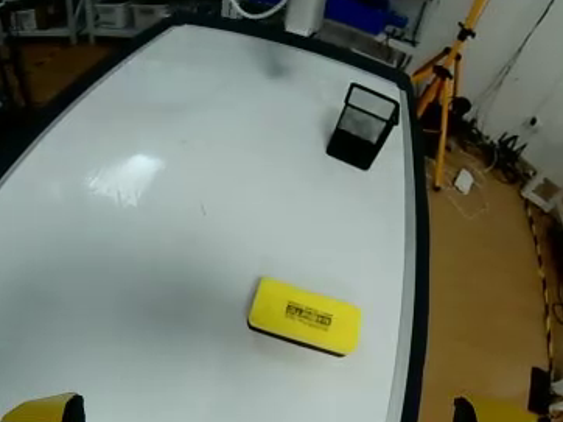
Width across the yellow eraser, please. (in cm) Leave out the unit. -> 5.1
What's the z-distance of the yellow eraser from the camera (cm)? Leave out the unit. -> 30.8
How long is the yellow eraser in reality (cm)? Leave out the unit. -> 10.6
